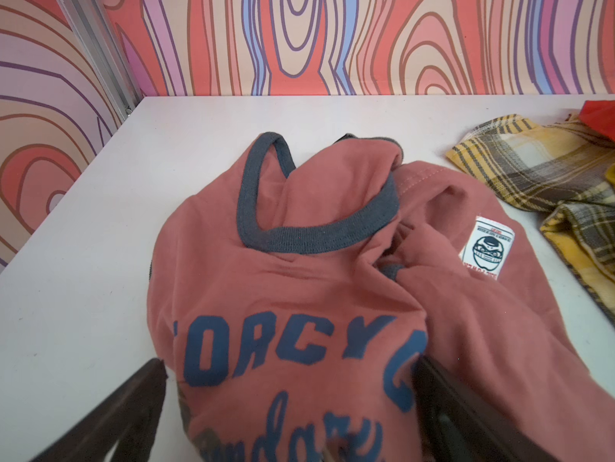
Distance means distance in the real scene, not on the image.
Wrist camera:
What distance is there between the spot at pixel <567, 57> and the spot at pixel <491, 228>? about 16.7 in
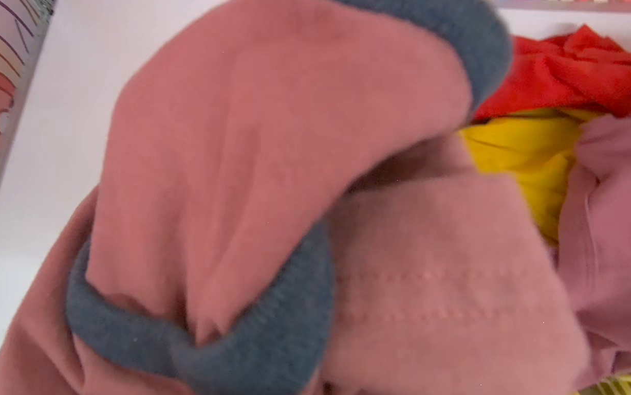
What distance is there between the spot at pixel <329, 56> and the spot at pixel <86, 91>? about 17.8 in
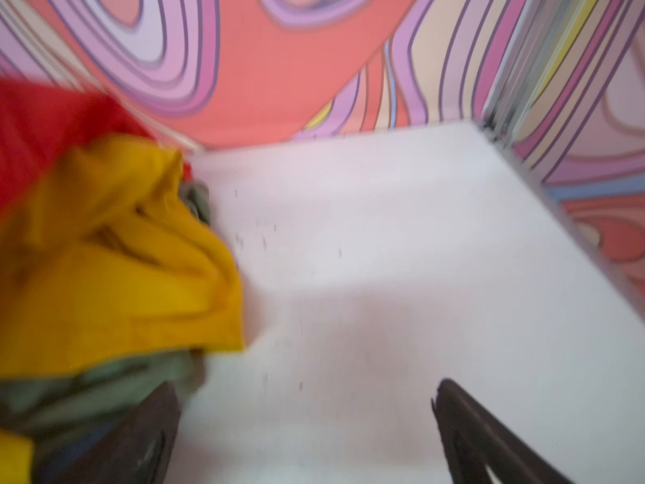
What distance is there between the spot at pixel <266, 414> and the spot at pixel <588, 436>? about 7.5 in
